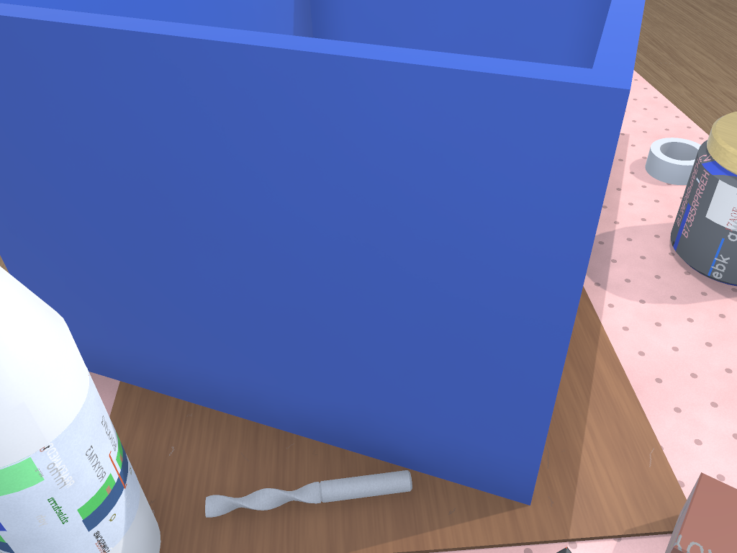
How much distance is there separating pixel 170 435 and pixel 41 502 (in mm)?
131

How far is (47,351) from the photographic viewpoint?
0.220 metres

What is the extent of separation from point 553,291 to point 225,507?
19.7cm

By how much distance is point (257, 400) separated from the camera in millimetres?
358

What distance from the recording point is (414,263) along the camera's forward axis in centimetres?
25.6

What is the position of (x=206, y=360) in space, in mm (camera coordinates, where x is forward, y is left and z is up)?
(351, 87, -45)

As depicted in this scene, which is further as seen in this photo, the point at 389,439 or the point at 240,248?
the point at 389,439

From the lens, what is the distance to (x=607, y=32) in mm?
221

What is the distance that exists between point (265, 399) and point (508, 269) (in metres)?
0.170

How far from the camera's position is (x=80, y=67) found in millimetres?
255

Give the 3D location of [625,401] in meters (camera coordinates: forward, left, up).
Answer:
(0.376, -0.147, -0.072)

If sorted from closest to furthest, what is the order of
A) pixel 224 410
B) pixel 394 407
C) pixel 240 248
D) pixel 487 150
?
pixel 487 150 < pixel 240 248 < pixel 394 407 < pixel 224 410

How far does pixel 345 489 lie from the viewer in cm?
32.8

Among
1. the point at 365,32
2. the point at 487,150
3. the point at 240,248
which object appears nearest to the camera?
the point at 487,150

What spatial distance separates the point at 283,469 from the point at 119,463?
10.1 centimetres

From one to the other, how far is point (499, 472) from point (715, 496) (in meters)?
0.095

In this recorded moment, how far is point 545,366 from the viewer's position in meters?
0.266

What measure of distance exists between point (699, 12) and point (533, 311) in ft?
9.239

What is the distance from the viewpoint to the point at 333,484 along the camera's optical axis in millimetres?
329

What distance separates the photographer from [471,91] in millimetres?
204

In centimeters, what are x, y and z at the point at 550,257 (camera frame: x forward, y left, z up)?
(23.2, -6.4, 0.7)

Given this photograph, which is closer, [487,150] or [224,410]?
[487,150]
